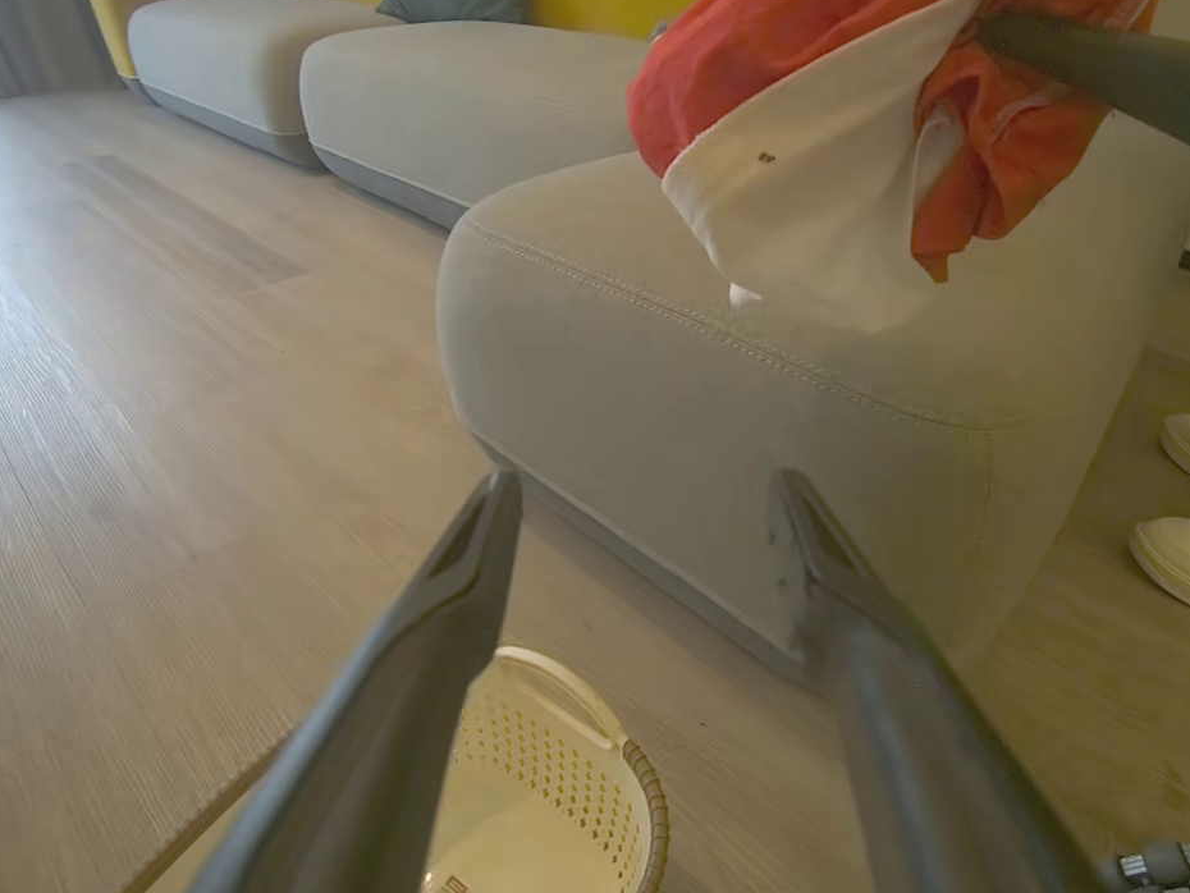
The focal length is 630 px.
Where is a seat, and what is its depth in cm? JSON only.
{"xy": [220, 44], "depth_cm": 153.9}
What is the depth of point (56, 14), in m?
2.266
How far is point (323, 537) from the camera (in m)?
0.689
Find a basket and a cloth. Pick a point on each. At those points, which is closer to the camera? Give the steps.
Basket: at (549, 824), depth ≈ 46.5 cm
Cloth: at (851, 146), depth ≈ 19.9 cm
Depths: 19.9 < 46.5
Closer: cloth
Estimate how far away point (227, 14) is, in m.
1.608
